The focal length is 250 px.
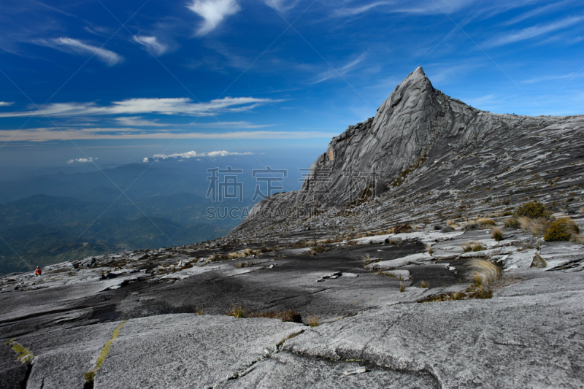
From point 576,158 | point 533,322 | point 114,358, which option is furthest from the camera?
point 576,158

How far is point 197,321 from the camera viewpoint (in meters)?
6.96

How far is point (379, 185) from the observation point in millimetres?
52438

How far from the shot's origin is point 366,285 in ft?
30.0

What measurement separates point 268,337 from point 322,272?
6.92 meters

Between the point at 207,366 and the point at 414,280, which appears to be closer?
the point at 207,366

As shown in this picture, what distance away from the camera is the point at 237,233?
199 feet

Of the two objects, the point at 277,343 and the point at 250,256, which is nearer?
the point at 277,343

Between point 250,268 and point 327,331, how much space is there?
10385mm

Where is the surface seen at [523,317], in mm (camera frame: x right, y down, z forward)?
(3899, 2082, 4223)

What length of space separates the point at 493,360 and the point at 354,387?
1870mm

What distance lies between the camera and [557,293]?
5191 mm

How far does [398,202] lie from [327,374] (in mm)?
40980

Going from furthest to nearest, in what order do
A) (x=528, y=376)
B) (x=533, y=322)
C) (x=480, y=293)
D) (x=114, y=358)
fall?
1. (x=480, y=293)
2. (x=114, y=358)
3. (x=533, y=322)
4. (x=528, y=376)

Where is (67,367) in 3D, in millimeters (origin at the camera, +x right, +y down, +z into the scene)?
(-4254, 3279, 4742)

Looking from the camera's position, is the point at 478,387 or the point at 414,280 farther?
the point at 414,280

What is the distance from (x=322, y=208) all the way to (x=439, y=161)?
25427 millimetres

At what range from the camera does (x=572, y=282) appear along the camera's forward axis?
582cm

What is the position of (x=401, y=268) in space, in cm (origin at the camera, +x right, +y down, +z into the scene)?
(486, 326, 1106)

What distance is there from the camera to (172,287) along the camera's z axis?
40.1ft

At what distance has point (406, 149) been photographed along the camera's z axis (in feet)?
176

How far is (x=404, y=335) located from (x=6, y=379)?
7.20 meters

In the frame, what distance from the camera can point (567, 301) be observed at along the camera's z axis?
458 centimetres
